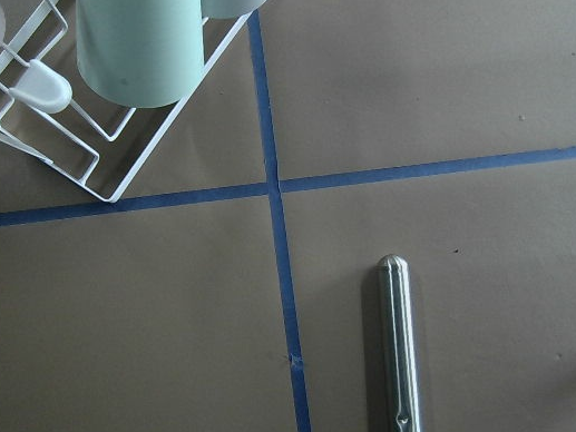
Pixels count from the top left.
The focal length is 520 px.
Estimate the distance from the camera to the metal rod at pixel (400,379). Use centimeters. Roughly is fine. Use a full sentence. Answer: The distance from the camera to the metal rod at pixel (400,379) comes out to 38 centimeters.
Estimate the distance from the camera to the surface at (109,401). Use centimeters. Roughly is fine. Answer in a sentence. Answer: The distance from the camera to the surface at (109,401) comes out to 38 centimeters.
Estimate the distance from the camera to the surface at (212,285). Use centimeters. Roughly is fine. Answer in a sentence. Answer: The distance from the camera to the surface at (212,285) comes out to 39 centimeters.
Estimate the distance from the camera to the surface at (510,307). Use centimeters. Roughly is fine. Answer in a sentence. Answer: The distance from the camera to the surface at (510,307) comes out to 41 centimeters.
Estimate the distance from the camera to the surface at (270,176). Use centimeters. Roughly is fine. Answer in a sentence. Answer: The distance from the camera to the surface at (270,176) comes out to 40 centimeters.
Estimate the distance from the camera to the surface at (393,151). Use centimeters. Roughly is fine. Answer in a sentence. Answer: The distance from the camera to the surface at (393,151) comes out to 41 centimeters.
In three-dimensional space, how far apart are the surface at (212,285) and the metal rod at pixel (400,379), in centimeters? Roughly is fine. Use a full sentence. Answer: The real-world distance between the surface at (212,285) and the metal rod at pixel (400,379) is approximately 16 centimeters.
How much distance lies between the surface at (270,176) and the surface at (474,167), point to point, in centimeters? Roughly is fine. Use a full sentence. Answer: The real-world distance between the surface at (270,176) and the surface at (474,167) is approximately 16 centimeters.
